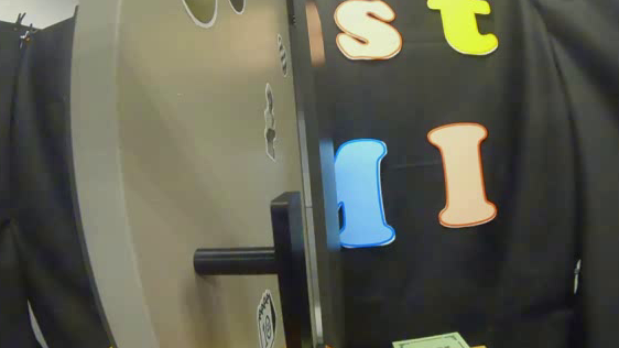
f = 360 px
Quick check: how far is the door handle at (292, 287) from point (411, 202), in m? 0.826 m
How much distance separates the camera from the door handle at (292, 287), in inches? 4.1 in
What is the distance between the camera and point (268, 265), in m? 0.117 m
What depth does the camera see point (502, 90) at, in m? 0.872 m
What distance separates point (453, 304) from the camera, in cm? 86.7 cm
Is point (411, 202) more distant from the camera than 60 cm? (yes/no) yes
